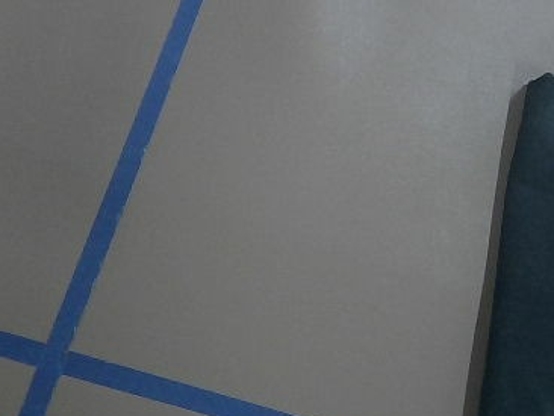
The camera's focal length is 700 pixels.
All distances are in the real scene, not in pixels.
Q1. Length of the straight line joining pixel 77,365 and pixel 385,173? Tell me briefly.
A1. Estimated: 17.5 cm.

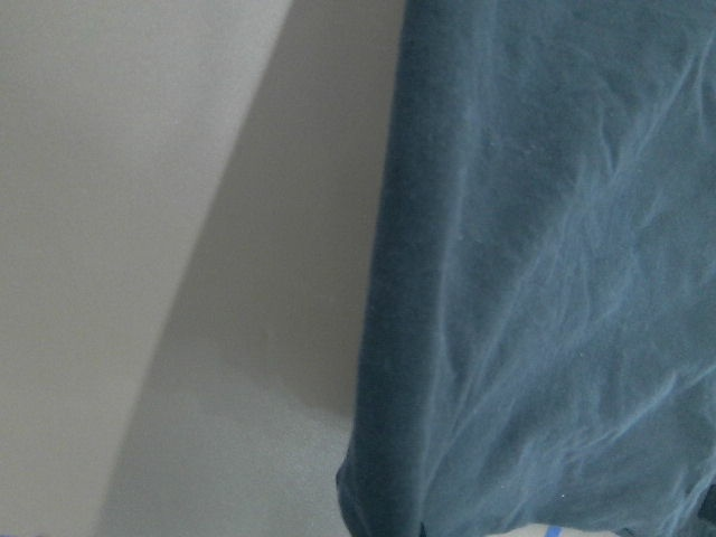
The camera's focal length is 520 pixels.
Q2. Length of the straight line joining pixel 425,17 and pixel 570,293? Tell me briefly.
A2. Estimated: 12.4 cm.

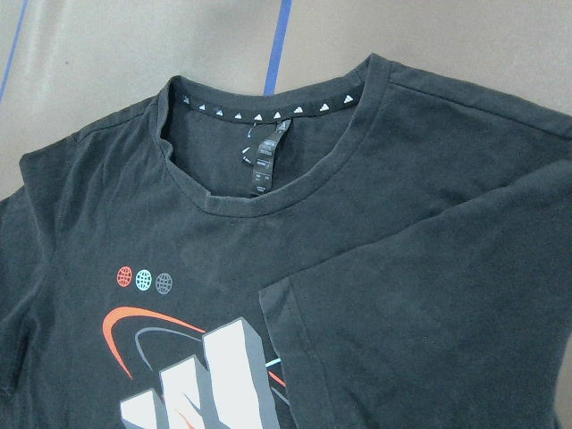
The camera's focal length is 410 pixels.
Q3. Length of the straight line joining pixel 408,46 and pixel 206,15? Tell me briefly.
A3. Estimated: 19.8 cm.

